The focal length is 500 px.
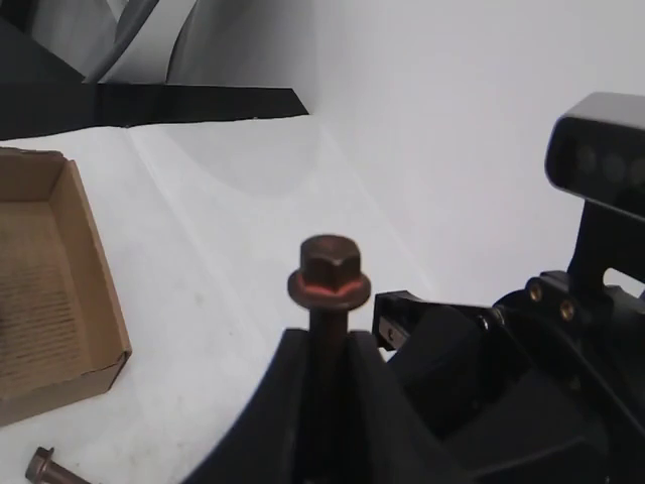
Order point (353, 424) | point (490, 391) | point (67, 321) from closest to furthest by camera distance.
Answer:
point (353, 424), point (490, 391), point (67, 321)

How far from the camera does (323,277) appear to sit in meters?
0.095

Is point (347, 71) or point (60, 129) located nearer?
point (60, 129)

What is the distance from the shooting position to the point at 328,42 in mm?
594

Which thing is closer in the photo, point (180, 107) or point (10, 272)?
point (10, 272)

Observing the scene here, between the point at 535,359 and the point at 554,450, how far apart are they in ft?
0.114

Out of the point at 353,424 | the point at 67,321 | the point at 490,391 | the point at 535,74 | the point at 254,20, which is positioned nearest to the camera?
the point at 353,424

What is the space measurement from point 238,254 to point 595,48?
0.342 m

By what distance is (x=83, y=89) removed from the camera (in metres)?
0.447

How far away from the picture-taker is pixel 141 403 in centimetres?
31.0

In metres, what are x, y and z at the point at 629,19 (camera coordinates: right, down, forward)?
(0.239, -0.157, 0.391)

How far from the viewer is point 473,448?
10.5 centimetres

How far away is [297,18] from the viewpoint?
24.10 inches

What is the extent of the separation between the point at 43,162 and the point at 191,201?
12.7cm

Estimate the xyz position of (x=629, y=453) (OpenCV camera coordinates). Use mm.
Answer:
(69, 52, 112)

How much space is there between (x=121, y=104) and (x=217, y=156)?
0.097 meters

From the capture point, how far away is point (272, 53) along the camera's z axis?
25.54 inches

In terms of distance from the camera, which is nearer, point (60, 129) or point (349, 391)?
point (349, 391)

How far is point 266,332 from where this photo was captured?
395mm

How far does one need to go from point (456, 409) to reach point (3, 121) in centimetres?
39.1

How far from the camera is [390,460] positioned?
0.075m

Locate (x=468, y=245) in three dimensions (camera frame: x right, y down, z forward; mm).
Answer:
(156, 27, 537)

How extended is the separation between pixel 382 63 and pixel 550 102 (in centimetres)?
18.7
